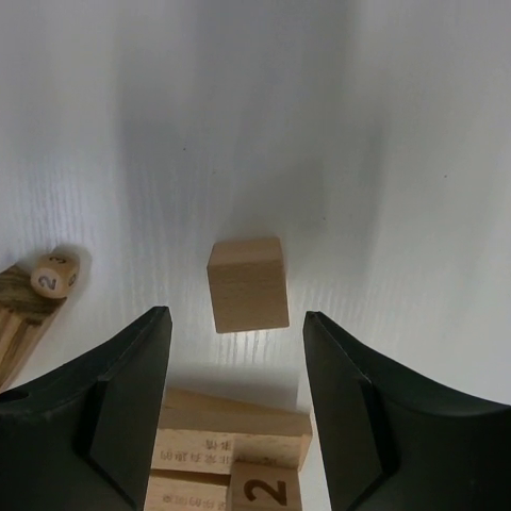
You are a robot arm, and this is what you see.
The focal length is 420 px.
In a mirrored copy of this image, which would be further left, the wood cube near (x=246, y=270) or the small round-edged wooden die near (x=54, y=276)? Answer in JSON.

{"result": "the wood cube"}

Would the small round-edged wooden die near (x=54, y=276) be cut away before the middle if you cropped the photo bit by bit from its right side? Answer in JSON.

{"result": "no"}

Would swinging the camera left bring the darker striped wooden block near (x=4, y=318) closer to the middle of the image? Answer in JSON.

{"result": "yes"}

If the photo were rotated 90 degrees counterclockwise, would the wood cube near (x=246, y=270) appear below or above the darker striped wooden block near (x=4, y=318)? Answer in JSON.

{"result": "above"}

